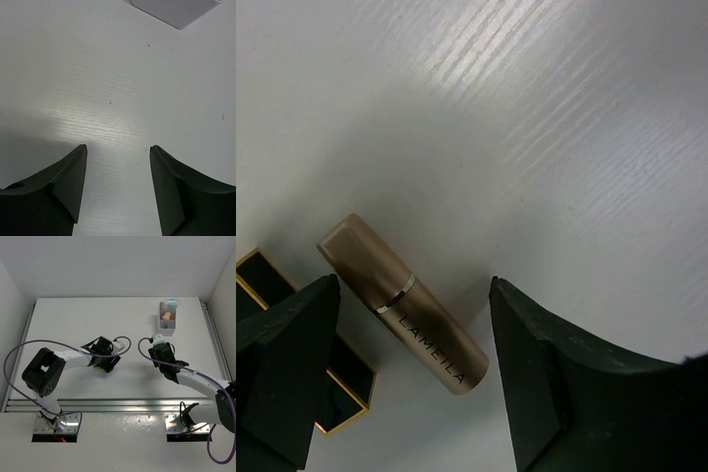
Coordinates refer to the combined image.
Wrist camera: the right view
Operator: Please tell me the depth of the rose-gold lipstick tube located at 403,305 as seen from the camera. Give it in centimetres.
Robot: 14.0cm
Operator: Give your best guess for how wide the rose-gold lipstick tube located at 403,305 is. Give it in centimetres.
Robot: 2.0cm
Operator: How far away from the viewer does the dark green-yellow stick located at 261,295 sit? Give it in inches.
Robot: 5.4in
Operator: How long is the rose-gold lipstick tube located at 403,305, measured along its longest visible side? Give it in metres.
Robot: 0.081m
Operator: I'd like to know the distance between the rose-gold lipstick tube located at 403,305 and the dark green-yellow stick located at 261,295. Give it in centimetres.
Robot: 5.1cm
